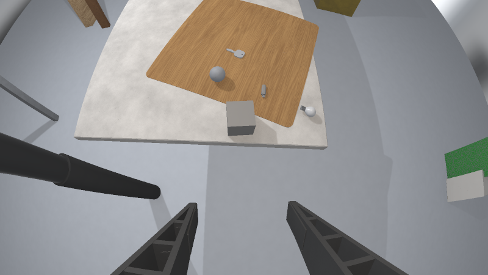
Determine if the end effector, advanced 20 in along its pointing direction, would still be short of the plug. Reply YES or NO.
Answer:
NO
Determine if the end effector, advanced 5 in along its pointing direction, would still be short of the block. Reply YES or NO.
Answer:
YES
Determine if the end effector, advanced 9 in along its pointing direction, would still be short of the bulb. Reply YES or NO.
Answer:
YES
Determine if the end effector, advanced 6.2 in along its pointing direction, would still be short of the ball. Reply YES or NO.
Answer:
YES
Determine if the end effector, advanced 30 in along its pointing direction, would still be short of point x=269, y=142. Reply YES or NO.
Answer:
NO
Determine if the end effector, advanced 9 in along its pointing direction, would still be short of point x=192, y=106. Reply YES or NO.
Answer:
YES
